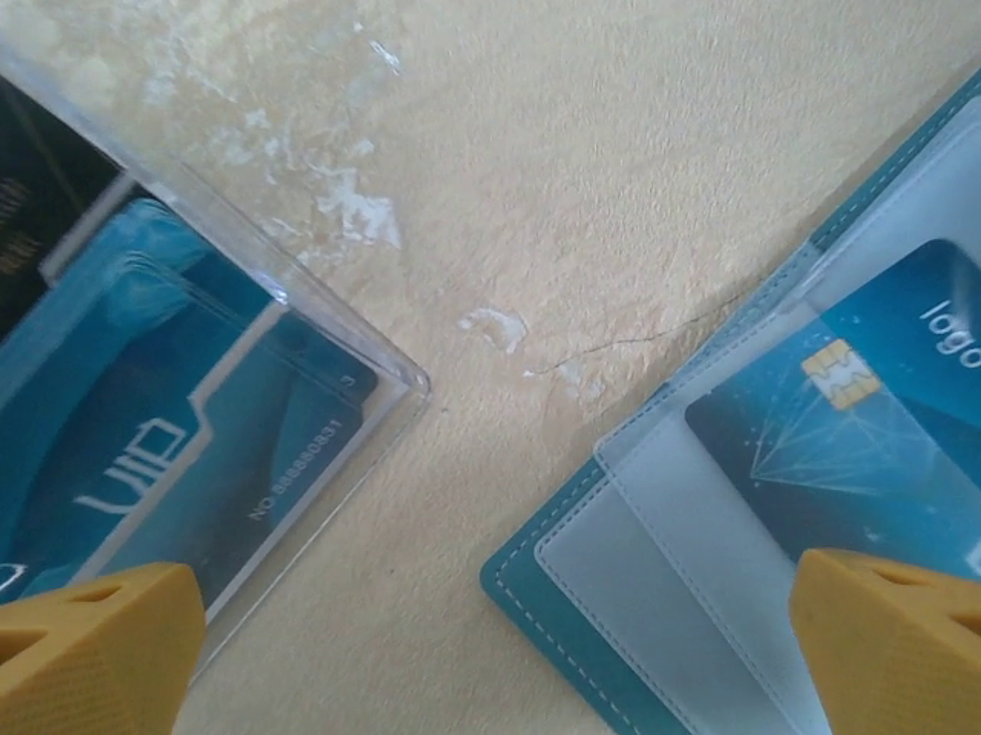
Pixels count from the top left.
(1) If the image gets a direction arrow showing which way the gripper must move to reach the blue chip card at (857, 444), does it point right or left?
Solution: right
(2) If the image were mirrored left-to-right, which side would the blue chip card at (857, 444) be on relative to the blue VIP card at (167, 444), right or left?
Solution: left
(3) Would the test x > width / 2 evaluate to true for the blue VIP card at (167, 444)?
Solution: no
